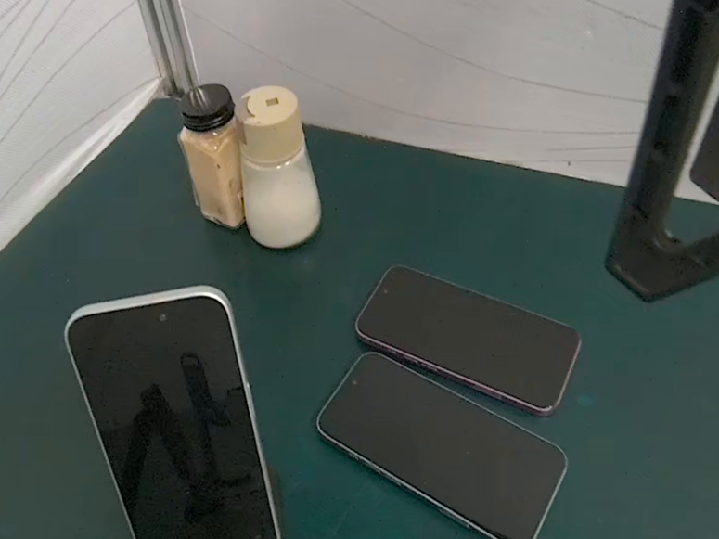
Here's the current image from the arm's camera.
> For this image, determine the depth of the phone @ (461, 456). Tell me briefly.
Maybe 38.7cm.
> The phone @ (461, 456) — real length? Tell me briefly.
I'd guess 14.7cm.
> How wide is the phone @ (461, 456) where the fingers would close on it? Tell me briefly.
Close to 6.8cm.
